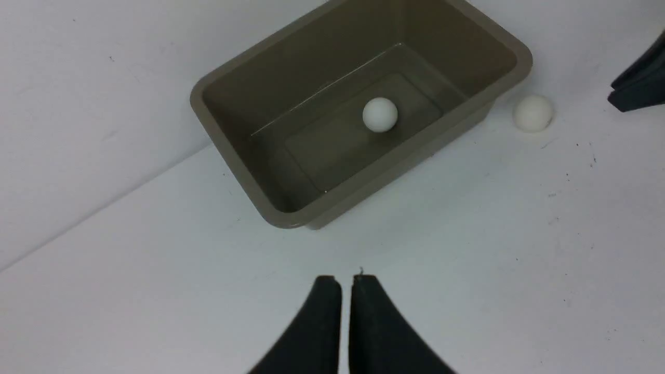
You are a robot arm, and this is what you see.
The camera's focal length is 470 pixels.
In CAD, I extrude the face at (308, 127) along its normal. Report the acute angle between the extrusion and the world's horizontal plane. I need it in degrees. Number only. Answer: 90
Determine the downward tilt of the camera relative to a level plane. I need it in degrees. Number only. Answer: 58
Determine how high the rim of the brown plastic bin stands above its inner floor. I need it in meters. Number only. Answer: 0.098
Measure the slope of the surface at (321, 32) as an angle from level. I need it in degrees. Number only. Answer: 87
